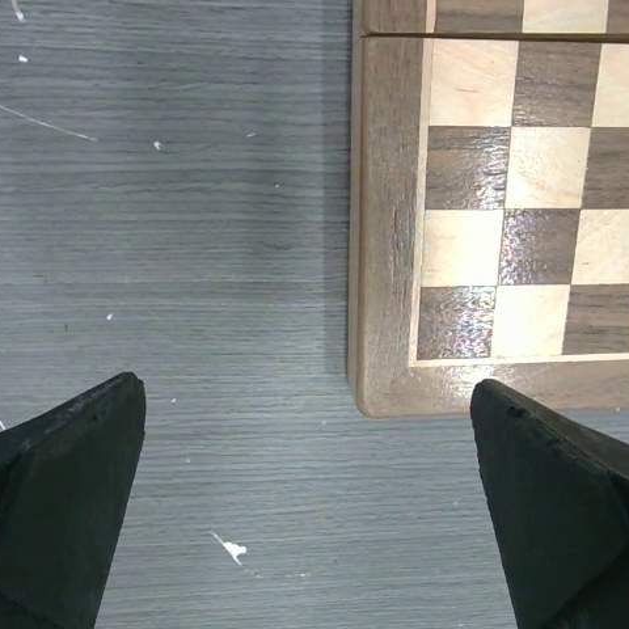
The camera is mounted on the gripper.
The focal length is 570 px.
How far forward must the end effector still travel before its fingertips draw level with the board at pixel <545, 150>? No need to be exact. Write numbers in words.
Answer: Ten centimetres
How far is the board at pixel <545, 150> laterally from where the fingertips are? No need to be exact. Write numbers in words.
Answer: Right nine centimetres
